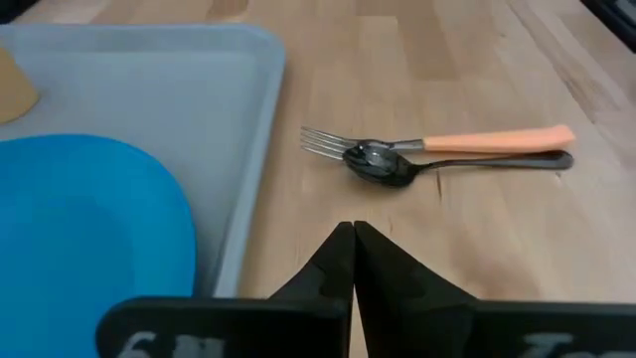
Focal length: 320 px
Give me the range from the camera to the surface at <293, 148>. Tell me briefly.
Estimated at 269 millimetres.
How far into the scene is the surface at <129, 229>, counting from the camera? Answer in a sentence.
It's 209 millimetres away.
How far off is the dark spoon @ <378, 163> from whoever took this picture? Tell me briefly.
Estimated at 234 millimetres.
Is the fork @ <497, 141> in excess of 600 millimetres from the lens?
No.
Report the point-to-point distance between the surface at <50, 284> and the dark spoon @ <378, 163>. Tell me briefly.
Looks like 221 millimetres.
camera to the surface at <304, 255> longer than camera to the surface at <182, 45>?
No.
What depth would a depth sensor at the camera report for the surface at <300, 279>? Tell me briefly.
67 millimetres from the camera.
